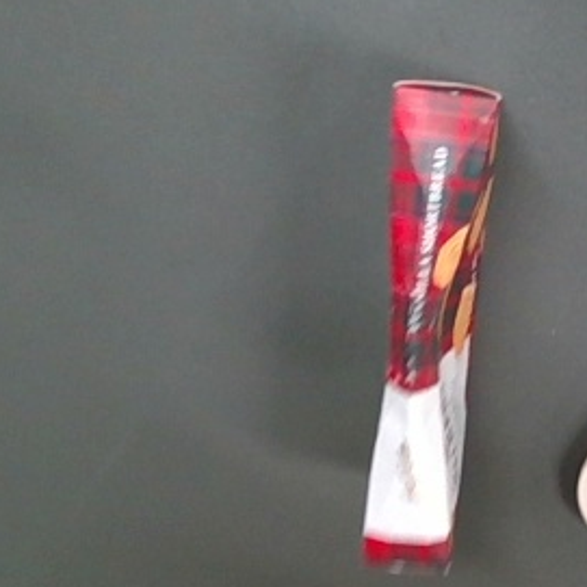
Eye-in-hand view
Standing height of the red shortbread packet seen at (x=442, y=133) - 11.2 cm
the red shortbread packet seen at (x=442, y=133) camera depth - 32.0 cm
